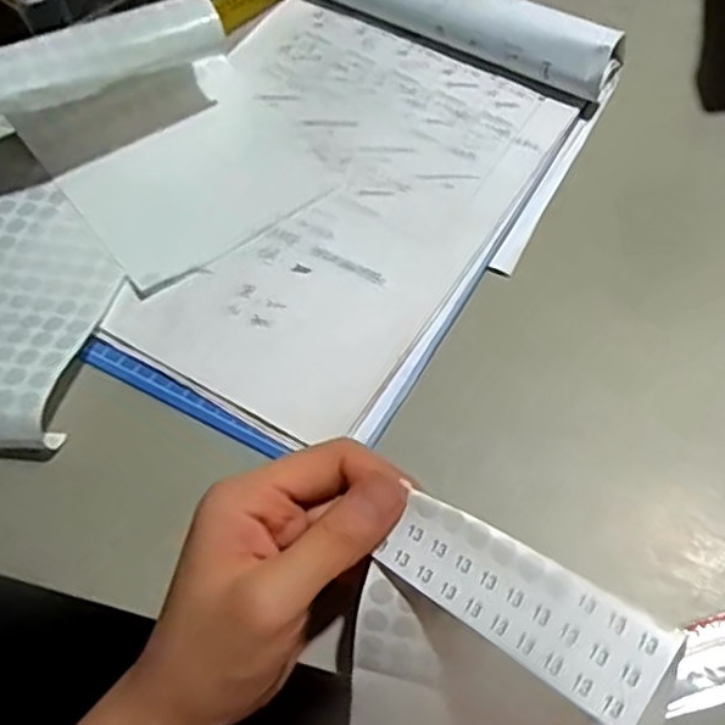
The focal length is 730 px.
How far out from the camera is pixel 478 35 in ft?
1.508

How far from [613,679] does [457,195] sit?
0.284 meters

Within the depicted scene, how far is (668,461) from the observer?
1.144ft

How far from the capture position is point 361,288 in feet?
1.333

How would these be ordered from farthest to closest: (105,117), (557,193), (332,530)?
(105,117) → (557,193) → (332,530)

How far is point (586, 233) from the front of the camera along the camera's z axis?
40.9 centimetres

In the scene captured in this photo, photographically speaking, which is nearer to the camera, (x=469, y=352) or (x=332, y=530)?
(x=332, y=530)

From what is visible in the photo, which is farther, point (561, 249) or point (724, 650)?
point (561, 249)

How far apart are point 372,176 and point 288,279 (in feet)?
0.269

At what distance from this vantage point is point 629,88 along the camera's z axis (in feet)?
1.492

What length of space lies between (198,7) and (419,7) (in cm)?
12.8

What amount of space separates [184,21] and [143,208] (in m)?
0.103

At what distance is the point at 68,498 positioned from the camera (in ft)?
2.232

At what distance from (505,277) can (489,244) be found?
0.020m

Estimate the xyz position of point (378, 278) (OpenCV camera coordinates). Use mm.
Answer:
(12, -45, 407)

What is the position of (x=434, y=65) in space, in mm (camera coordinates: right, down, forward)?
(49, -186, 473)

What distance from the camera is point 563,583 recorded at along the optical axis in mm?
247

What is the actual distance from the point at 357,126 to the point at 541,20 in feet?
0.419

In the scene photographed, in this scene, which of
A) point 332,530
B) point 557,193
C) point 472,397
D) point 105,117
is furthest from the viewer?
point 105,117

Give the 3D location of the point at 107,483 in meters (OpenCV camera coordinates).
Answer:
(-0.212, 0.107, 0.700)

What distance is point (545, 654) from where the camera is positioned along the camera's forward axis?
0.238 metres

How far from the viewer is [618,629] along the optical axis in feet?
0.762

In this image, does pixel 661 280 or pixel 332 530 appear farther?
pixel 661 280
